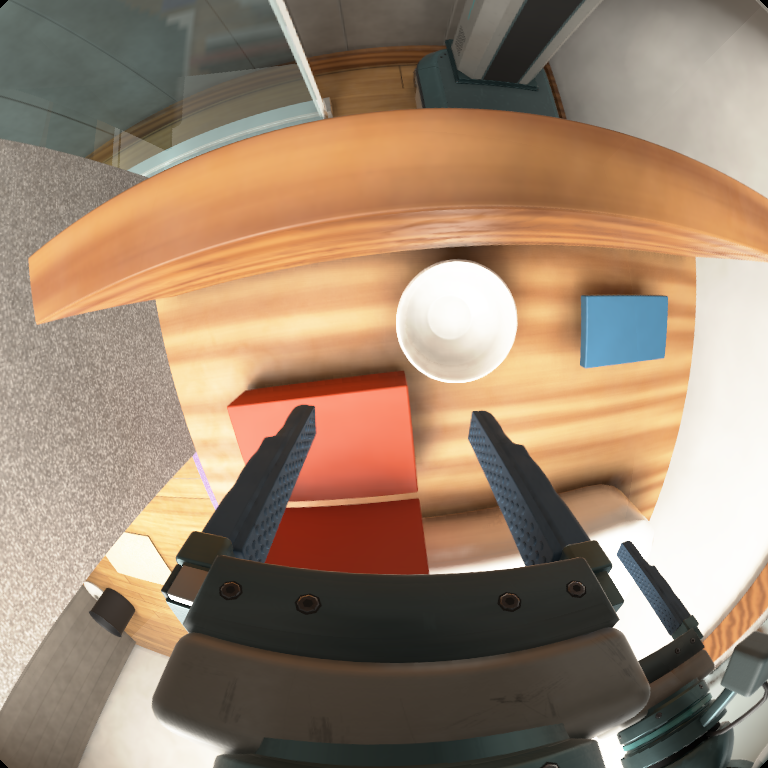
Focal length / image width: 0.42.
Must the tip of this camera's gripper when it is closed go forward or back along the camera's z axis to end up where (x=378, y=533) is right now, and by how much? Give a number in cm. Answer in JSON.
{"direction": "forward", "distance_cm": 11.6}

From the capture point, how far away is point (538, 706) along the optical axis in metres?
0.026

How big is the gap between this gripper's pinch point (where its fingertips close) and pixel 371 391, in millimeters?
125

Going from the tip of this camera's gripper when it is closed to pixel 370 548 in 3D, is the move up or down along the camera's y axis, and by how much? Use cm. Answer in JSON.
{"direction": "down", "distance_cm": 13.0}

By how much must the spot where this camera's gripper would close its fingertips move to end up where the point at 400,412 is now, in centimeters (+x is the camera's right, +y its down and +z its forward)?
(1.0, 0.6, 13.0)

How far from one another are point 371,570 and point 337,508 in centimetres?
8.5

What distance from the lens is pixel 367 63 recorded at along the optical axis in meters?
0.816

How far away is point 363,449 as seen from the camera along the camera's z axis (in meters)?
0.309

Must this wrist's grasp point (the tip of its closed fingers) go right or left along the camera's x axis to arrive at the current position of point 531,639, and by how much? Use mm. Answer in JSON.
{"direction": "right", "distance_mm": 20}

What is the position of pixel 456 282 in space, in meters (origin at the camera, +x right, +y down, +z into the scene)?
(0.069, -0.097, 0.294)

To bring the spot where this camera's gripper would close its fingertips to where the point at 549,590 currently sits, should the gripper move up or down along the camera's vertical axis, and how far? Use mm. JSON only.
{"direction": "down", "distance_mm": 20}

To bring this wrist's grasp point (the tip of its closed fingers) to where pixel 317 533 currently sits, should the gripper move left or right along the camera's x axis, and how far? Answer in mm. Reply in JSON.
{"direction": "left", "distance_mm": 70}

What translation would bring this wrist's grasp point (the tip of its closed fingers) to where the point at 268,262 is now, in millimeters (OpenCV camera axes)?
(-91, -111, 53)

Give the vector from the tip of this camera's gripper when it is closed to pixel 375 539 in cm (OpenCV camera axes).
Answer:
(-1.3, 12.4, 11.1)

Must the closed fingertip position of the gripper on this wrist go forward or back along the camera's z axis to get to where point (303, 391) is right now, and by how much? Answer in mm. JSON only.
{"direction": "forward", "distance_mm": 142}

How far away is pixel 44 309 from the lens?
0.408 ft

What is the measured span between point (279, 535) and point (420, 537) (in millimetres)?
140

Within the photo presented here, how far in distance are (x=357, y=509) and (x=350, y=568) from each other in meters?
0.070

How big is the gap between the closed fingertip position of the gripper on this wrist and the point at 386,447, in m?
0.147

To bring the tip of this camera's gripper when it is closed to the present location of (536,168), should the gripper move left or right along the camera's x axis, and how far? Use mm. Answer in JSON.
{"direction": "right", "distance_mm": 62}
